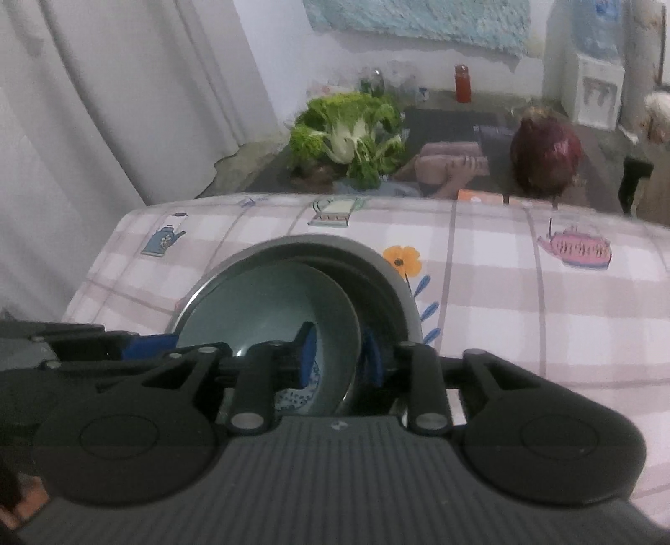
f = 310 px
In this image, the depth of the point at column 112, row 48 is roughly 77 cm.
The metal bowl @ column 394, row 273 appears at a camera distance of 16 cm.
Comparing the point at column 481, row 322 with the point at column 505, row 187, the object at greater depth is the point at column 505, row 187.
